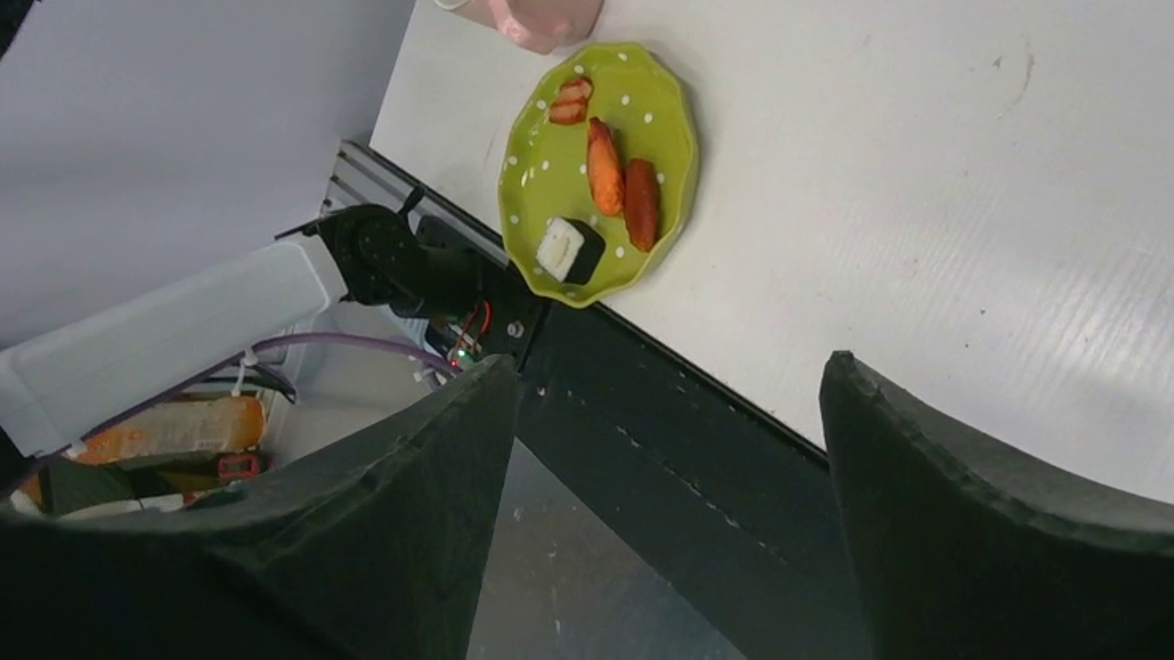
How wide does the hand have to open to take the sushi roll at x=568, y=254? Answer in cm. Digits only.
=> 4.5
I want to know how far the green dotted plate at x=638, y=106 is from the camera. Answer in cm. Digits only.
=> 50.2
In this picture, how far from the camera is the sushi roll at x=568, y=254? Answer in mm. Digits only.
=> 495
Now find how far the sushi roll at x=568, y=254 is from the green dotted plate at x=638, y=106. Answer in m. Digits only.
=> 0.120
